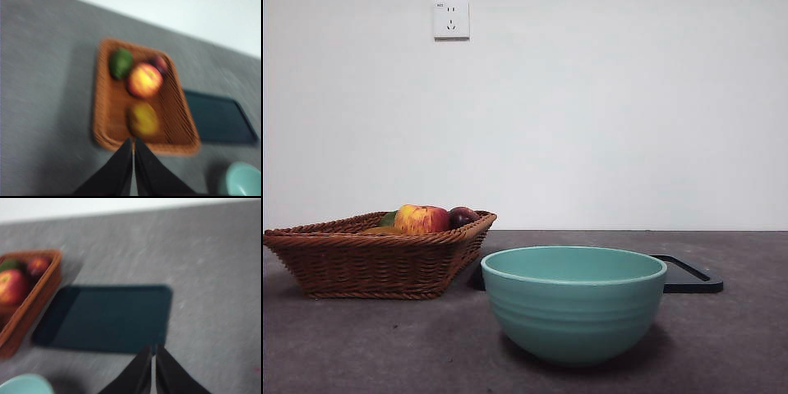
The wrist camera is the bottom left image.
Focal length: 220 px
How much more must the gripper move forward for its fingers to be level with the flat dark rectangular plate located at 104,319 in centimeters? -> approx. 29.1 centimeters
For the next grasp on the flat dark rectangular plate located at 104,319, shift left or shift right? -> left
